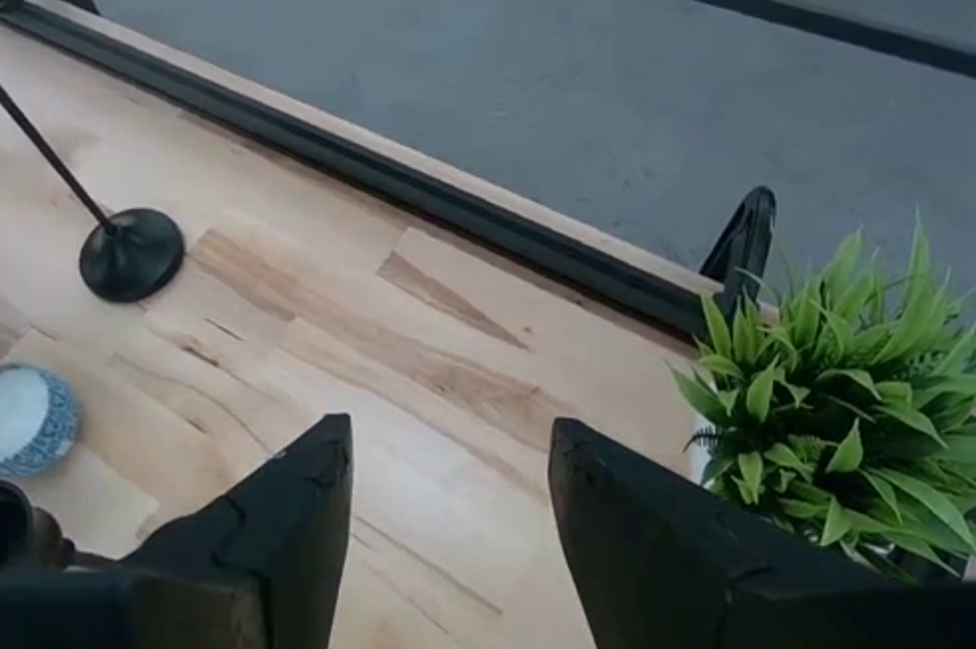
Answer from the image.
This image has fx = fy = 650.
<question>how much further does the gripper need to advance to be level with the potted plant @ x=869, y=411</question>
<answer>About 8.7 cm.</answer>
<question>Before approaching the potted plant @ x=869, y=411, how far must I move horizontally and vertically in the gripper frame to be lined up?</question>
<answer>Move the gripper 14.2 cm to the right and 4.0 cm down.</answer>
